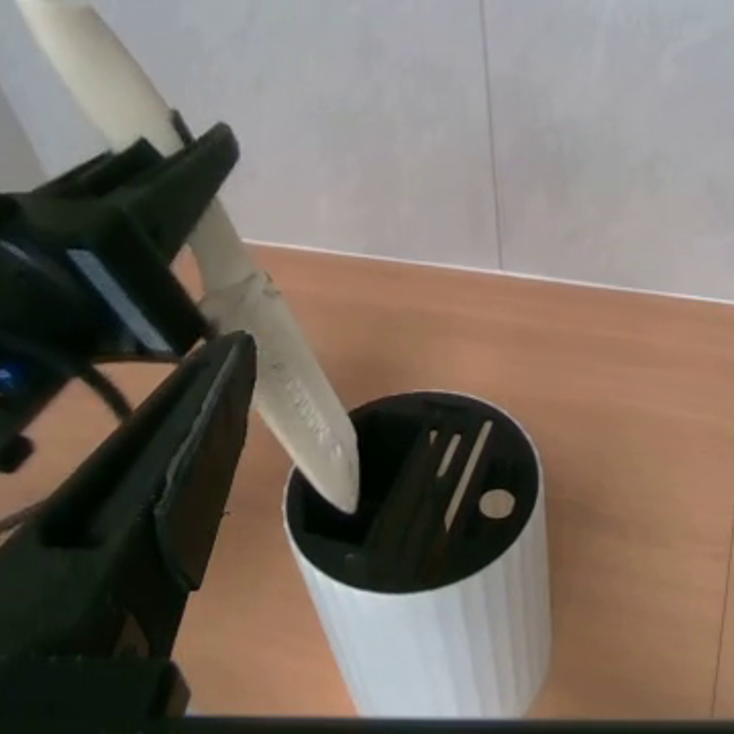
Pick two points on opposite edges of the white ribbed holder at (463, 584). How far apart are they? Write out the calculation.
Physical size ≈ 13.2 cm
Edge pixels: (329, 637), (547, 551)
Size in pixels = √((547 - 329)² + (637 - 551)²) = 234 px
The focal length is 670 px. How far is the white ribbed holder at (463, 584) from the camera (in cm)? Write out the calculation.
Depth = focal length · physical size / size in pixels = 670 · 13.2 / 234 = 37.8 cm
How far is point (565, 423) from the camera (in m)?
0.669
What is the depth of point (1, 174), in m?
1.006
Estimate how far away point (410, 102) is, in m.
0.777
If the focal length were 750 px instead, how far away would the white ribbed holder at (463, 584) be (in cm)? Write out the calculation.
Depth = focal length · physical size / size in pixels = 750 · 13.2 / 234 = 42.3 cm
